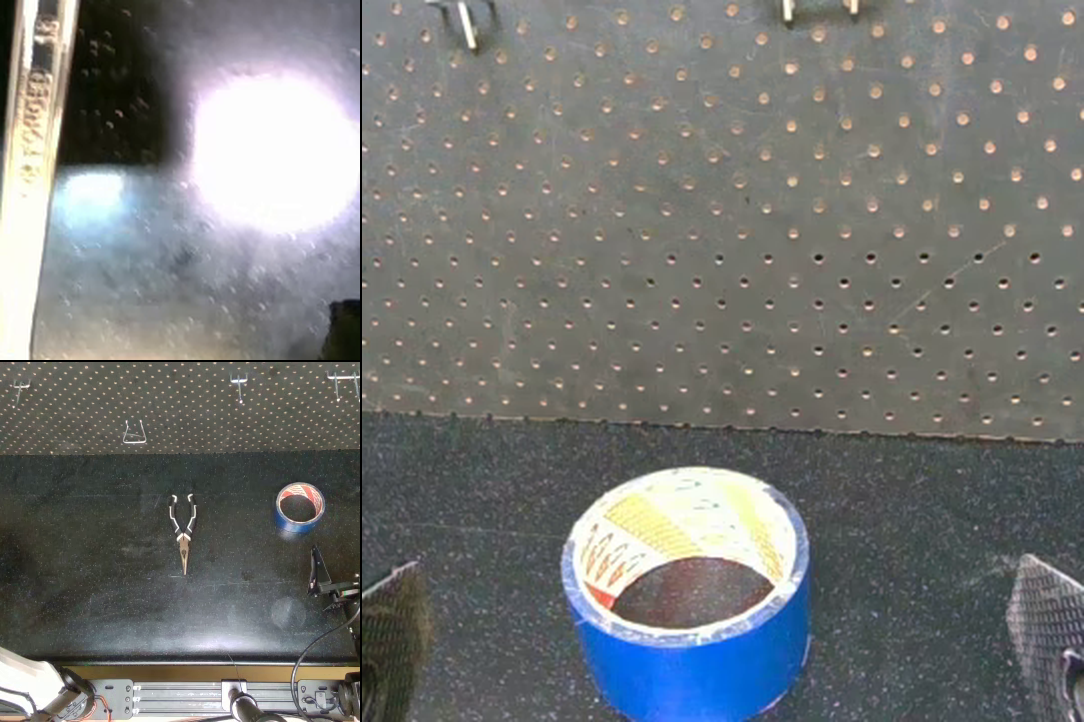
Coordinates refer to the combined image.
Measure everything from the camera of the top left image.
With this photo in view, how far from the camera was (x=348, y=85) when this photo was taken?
0.465 feet

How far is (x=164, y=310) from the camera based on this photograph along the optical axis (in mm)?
156

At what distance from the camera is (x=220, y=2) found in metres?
0.128

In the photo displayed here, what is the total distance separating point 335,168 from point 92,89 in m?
0.060

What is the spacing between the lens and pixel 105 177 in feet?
0.453

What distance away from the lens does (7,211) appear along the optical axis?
5.31 inches

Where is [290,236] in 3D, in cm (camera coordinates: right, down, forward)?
(2.6, 1.3, 15.4)

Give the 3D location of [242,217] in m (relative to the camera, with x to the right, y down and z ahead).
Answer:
(0.014, 0.009, 0.150)

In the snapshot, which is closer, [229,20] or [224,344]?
[229,20]

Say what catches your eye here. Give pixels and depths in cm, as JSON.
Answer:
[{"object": "wrench", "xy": [40, 109], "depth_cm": 12.5}]

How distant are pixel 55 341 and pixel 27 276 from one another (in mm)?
21

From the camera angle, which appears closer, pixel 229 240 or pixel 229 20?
pixel 229 20

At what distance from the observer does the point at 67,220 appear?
0.459 ft

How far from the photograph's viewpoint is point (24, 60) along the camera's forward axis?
0.390 ft

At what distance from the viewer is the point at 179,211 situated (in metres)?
0.145

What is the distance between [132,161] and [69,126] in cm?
1.7

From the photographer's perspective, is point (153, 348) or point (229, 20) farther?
point (153, 348)

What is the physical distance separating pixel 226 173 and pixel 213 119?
14mm
